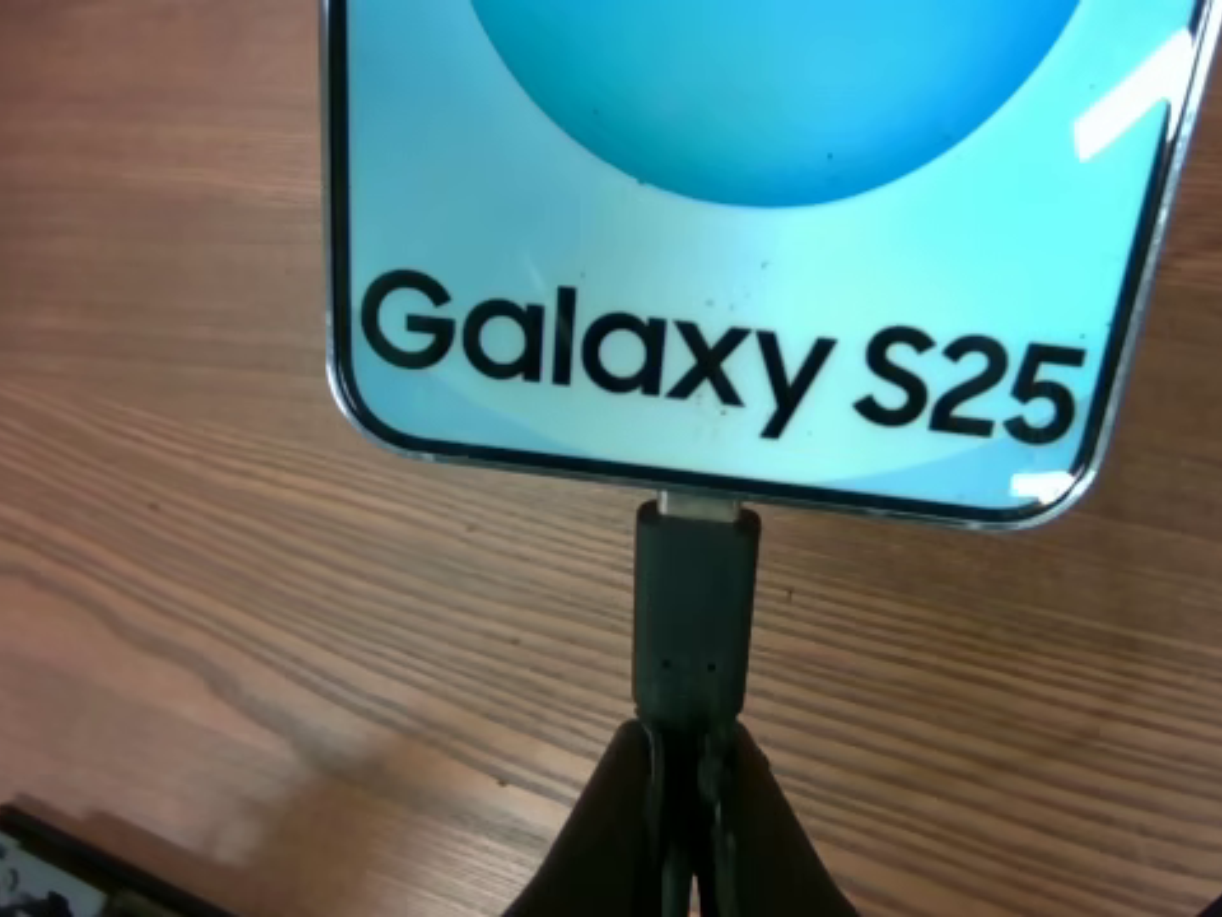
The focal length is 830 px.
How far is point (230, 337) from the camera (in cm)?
42.9
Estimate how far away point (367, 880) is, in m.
0.374
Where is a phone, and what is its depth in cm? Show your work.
Position in the image: (747, 233)
Endpoints: (329, 263), (1154, 263)
Size in pixels = 1154 - 329 = 825 px
Physical size ≈ 7.1 cm
Depth = focal length · physical size / size in pixels = 830 · 7.1 / 825 = 7.1 cm
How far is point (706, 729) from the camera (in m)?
0.087
